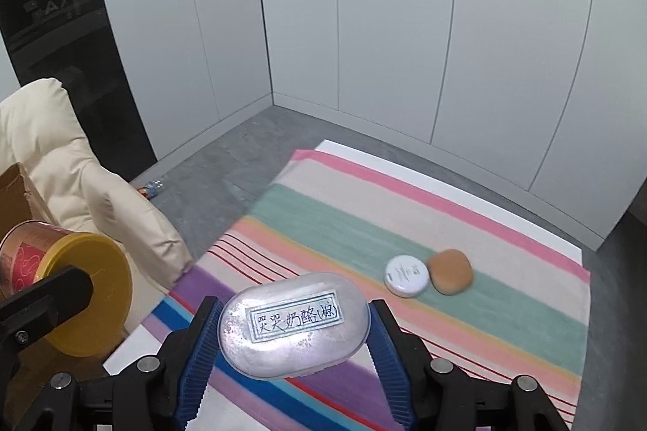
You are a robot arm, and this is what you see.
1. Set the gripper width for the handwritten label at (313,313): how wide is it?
about 0.5 in
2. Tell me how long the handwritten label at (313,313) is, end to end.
about 1.3 in
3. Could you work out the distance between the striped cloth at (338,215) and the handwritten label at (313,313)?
about 14.1 in
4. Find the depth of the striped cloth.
about 18.1 in
